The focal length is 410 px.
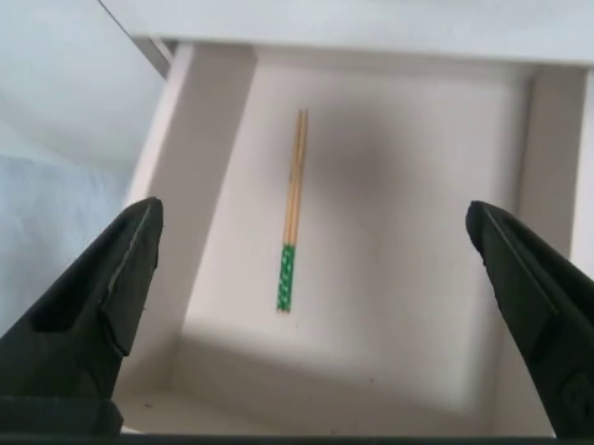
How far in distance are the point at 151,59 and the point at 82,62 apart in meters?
0.064

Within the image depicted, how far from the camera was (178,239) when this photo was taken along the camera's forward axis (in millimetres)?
404

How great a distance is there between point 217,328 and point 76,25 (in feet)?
1.017

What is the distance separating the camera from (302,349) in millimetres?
420

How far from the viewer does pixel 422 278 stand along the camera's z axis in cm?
41.8

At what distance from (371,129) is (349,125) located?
0.085ft

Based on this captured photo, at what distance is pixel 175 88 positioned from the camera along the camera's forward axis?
351 mm

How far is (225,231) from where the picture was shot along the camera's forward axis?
467mm

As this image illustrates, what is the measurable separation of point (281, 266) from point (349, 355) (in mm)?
117

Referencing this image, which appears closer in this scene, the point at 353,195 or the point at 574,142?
the point at 574,142

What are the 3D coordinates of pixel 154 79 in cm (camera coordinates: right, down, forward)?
(-12.0, -11.9, 33.5)

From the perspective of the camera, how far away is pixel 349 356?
40.9 centimetres

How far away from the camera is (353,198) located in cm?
45.5

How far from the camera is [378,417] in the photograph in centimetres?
38.9

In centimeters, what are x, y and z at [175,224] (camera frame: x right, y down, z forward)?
(-11.9, 0.2, 39.2)

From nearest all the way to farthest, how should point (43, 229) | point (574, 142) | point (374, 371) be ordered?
point (574, 142) → point (374, 371) → point (43, 229)

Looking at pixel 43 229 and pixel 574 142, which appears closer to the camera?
pixel 574 142

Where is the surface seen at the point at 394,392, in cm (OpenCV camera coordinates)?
(9.3, 16.4, 39.2)

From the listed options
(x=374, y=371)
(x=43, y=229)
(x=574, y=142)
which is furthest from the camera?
(x=43, y=229)

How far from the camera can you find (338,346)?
1.358 feet

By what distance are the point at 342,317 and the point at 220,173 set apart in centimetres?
20.8

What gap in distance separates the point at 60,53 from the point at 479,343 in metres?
0.447
